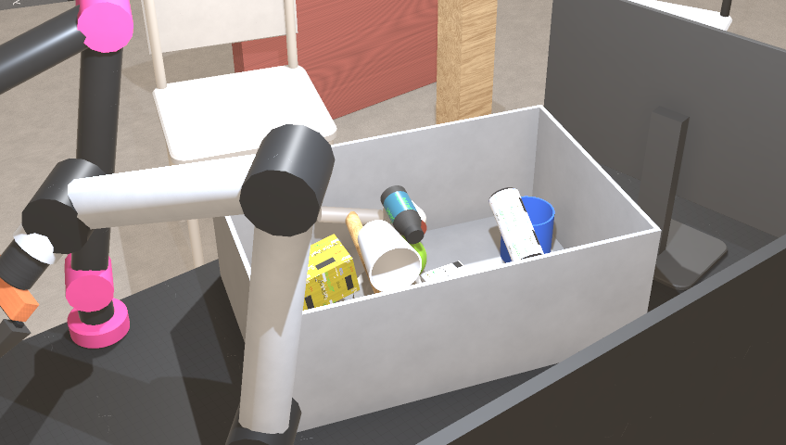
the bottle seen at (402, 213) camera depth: 168 cm
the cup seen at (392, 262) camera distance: 166 cm
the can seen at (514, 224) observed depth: 173 cm
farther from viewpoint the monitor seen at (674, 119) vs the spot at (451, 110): the spot at (451, 110)
